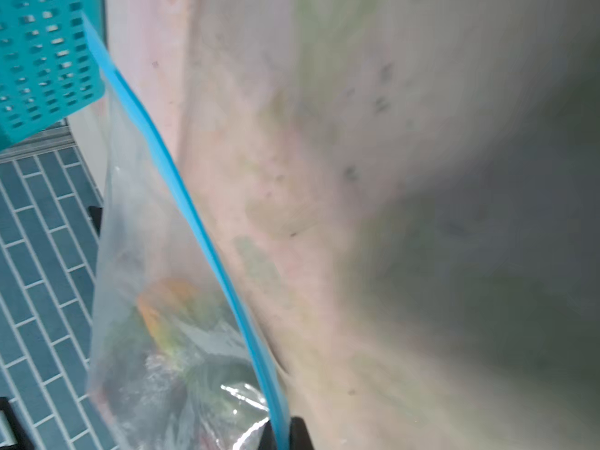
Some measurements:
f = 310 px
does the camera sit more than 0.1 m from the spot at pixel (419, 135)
nope
